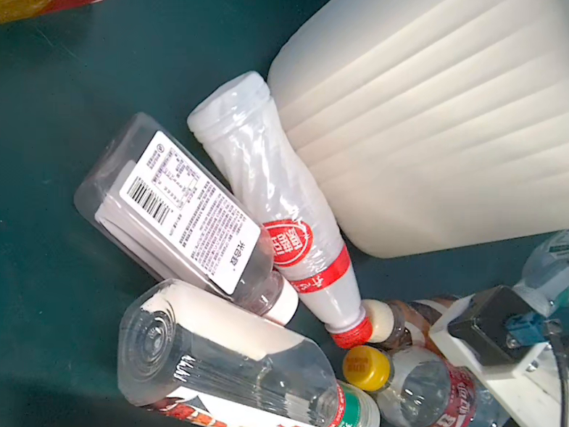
Can you tell me whether the surface at 111,381 or the surface at 191,35 is closer to the camera?
1) the surface at 111,381
2) the surface at 191,35
Answer: 1
Guess how far the surface at 192,133 is from the lens.
1) 36.4 cm
2) 7.7 cm
3) 78.8 cm
4) 16.8 cm
Answer: 1
Report the point-to-point distance between the surface at 111,381 and the surface at 358,128.
1) 46.9 cm
2) 12.0 cm
3) 23.7 cm
Answer: 3
Tell me the distance from the viewpoint to the surface at 25,309.
1) 43.8 cm
2) 78.4 cm
3) 24.5 cm
4) 13.7 cm
Answer: 3
please estimate depth for the surface at 408,86
1) 7.6 cm
2) 16.3 cm
3) 75.7 cm
4) 35.2 cm
Answer: 4
